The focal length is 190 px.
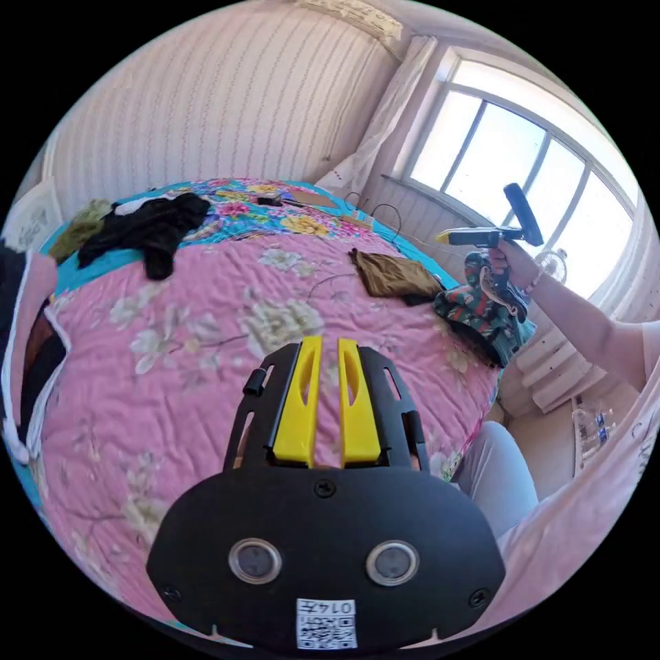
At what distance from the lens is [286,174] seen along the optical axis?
1.29m

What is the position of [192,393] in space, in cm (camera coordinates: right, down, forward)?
(-22.3, 8.9, 25.1)

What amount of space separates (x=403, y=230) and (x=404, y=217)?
122 millimetres

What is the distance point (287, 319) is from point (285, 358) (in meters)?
0.32

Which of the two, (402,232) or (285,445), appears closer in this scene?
(285,445)

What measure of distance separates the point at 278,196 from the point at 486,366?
1166mm

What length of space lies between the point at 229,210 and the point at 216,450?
0.90 metres

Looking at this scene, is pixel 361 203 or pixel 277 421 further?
pixel 361 203

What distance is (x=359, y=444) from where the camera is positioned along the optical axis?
64 mm

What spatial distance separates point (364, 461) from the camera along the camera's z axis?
0.06 metres

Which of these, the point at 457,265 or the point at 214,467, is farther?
the point at 457,265

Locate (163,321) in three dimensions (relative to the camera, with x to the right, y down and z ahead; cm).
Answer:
(-33.6, -3.1, 29.7)

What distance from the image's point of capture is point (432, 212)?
127.5cm

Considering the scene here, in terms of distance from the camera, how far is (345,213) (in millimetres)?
1041

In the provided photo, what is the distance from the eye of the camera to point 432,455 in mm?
300

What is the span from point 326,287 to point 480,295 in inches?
17.93

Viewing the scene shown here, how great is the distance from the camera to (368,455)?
0.197 feet

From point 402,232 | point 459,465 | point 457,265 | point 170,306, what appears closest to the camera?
point 170,306

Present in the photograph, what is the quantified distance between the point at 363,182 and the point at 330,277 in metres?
1.65

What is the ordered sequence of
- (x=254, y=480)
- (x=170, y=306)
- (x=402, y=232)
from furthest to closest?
(x=402, y=232) > (x=170, y=306) > (x=254, y=480)

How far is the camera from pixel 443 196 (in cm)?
125.0

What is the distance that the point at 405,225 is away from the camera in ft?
4.83

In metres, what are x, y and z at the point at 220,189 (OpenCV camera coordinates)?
(-0.677, -0.886, 0.843)
